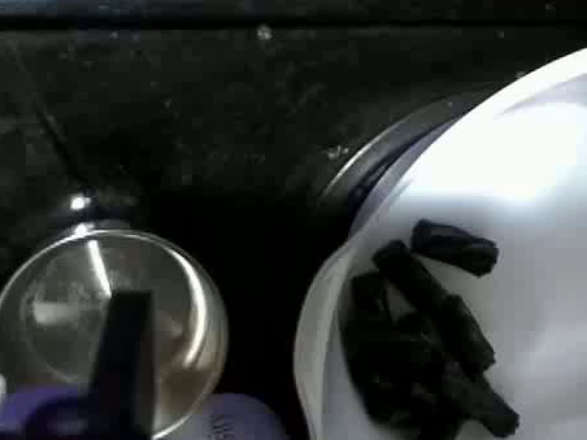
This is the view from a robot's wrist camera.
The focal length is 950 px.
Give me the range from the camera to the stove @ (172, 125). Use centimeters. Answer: 44.4 centimeters
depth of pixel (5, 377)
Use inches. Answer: 16.6 inches
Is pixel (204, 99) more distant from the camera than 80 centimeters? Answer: No
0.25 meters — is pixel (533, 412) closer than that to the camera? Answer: No
